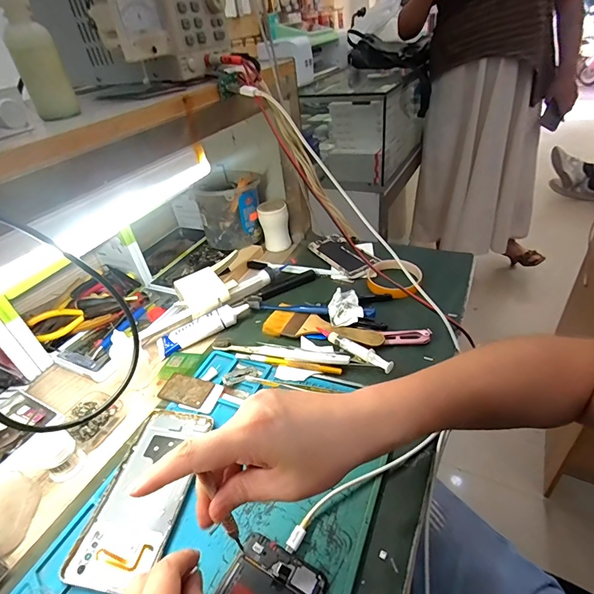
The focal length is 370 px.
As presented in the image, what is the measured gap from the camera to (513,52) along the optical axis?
1.22m

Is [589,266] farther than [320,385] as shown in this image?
Yes

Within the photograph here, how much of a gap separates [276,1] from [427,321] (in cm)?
223.0

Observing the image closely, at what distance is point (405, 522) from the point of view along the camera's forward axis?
1.018ft

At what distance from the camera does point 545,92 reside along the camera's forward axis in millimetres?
1412

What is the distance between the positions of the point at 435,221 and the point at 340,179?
64.0 cm

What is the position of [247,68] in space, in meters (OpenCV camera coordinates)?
(-0.059, -0.270, 0.440)

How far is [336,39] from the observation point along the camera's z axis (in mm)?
1361

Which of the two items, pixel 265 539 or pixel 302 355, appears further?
pixel 302 355

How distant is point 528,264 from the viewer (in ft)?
5.54

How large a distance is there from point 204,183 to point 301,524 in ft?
1.90

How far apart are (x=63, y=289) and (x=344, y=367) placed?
46.5 centimetres

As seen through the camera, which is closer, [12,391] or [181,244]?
[12,391]

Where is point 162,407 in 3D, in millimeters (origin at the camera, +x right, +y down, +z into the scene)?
(-154, 126, 426)

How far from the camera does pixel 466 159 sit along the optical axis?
1.45 meters

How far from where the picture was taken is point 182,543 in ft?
1.04

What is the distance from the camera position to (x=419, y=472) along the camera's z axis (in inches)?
13.42

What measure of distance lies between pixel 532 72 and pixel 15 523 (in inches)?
67.17

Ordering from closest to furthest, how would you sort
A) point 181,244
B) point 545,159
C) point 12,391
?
point 12,391
point 181,244
point 545,159

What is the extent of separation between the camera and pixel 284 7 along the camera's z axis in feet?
6.74

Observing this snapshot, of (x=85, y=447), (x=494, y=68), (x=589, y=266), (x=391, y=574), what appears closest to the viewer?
(x=391, y=574)

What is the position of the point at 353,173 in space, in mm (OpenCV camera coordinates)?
(185, -408, 1228)

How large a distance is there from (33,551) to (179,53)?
505 millimetres
